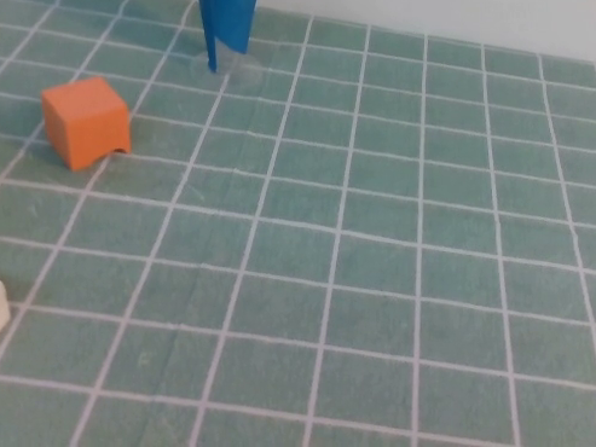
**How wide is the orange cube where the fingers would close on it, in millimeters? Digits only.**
49

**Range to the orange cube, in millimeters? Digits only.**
427

